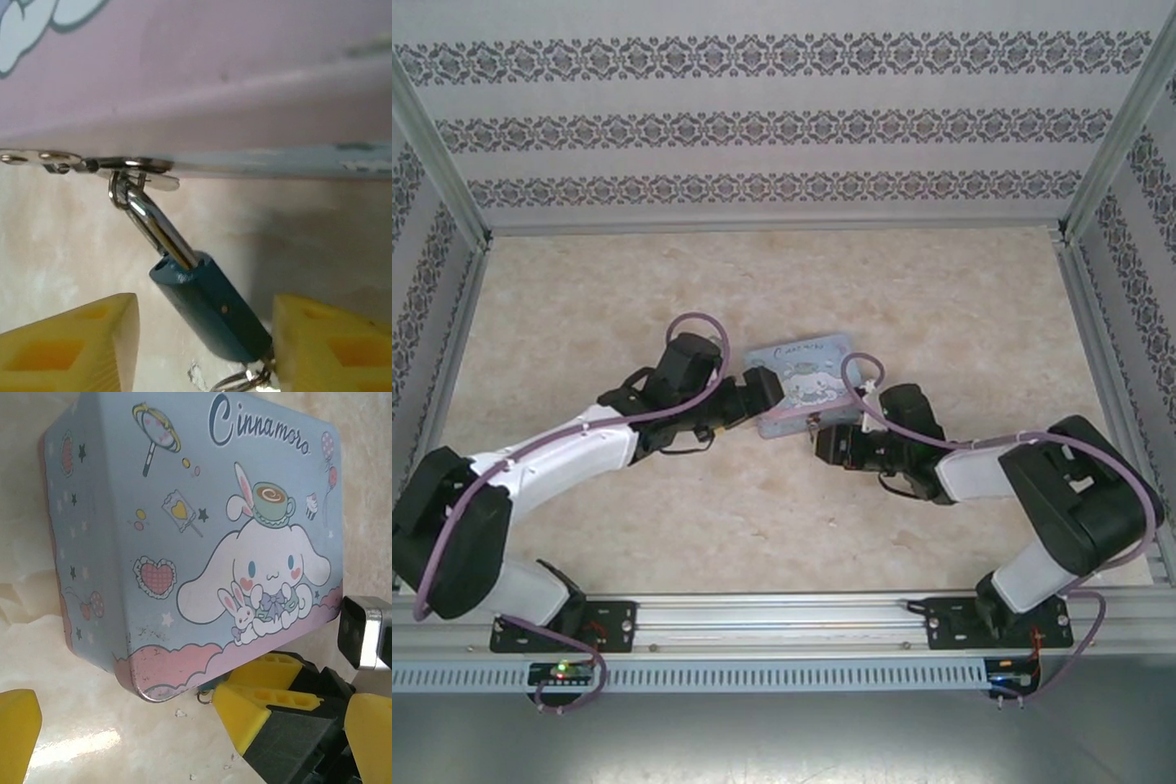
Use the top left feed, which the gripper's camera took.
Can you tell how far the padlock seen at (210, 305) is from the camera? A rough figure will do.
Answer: 3 inches, roughly.
